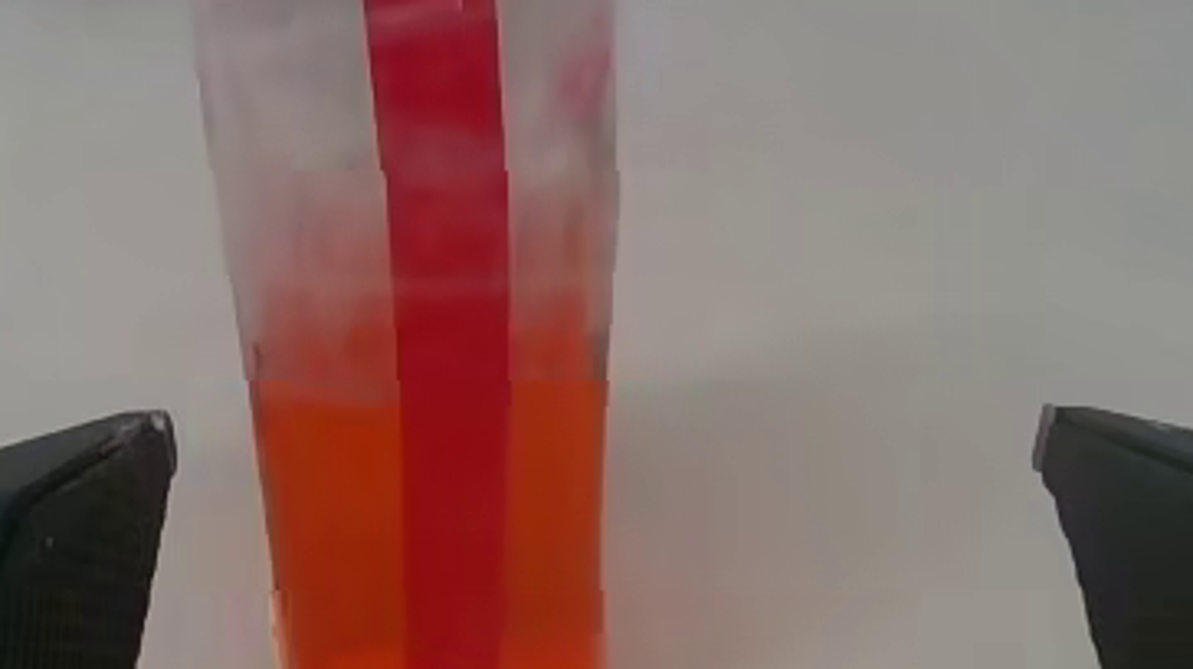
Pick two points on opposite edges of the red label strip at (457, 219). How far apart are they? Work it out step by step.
Real size ≈ 1.3 cm
Endpoints: (391, 225), (509, 215)
Apparent size = √((509 − 391)² + (225 − 215)²) = 118 px
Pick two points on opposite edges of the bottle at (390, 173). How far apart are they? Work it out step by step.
Real size ≈ 4.3 cm
Endpoints: (217, 173), (614, 173)
Apparent size = 614 − 217 = 397 px
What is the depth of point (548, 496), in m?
0.159
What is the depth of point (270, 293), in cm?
14.5
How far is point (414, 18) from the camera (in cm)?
13.1
